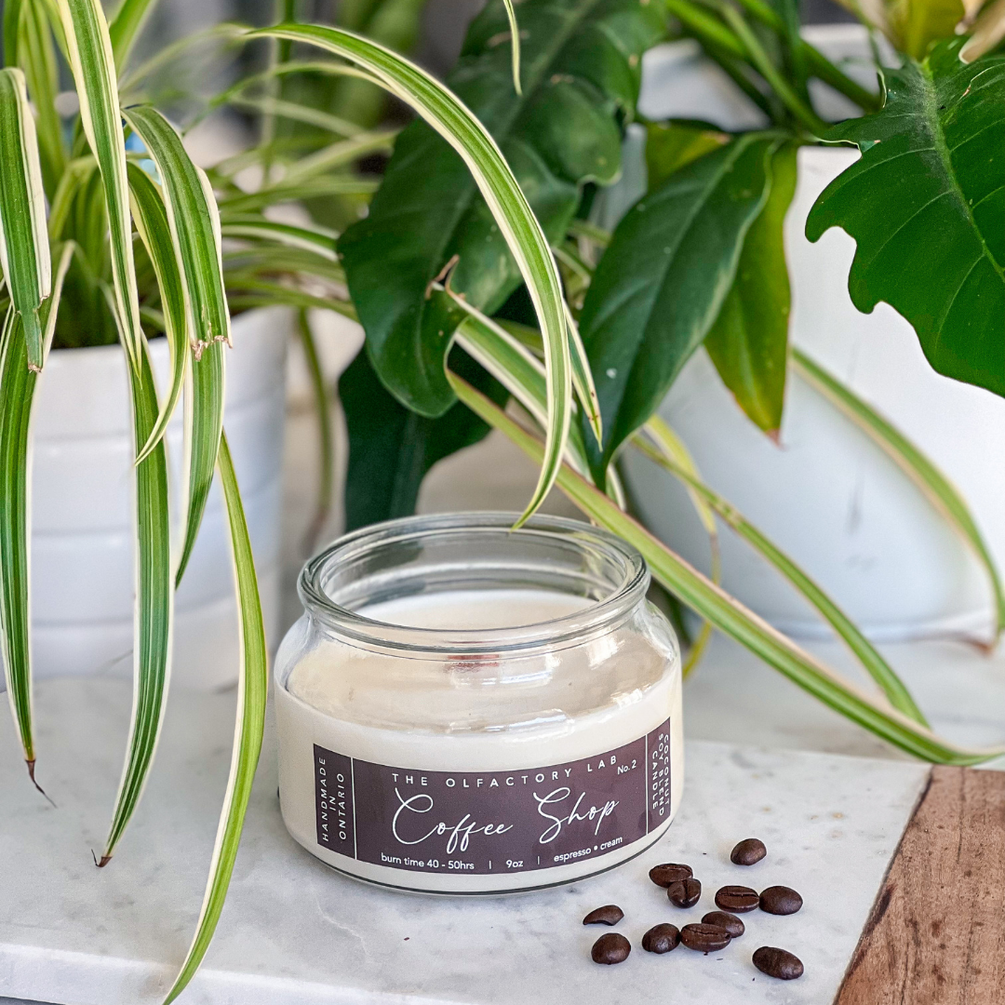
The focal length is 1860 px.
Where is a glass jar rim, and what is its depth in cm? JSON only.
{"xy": [475, 638], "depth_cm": 45.8}
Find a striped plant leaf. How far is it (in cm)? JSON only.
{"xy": [146, 602], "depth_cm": 46.8}
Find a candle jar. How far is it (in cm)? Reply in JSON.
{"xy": [479, 705], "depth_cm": 46.0}
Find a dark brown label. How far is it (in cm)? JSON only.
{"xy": [494, 810], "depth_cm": 45.4}
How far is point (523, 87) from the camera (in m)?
0.565
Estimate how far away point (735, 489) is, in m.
0.622
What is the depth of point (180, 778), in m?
0.531
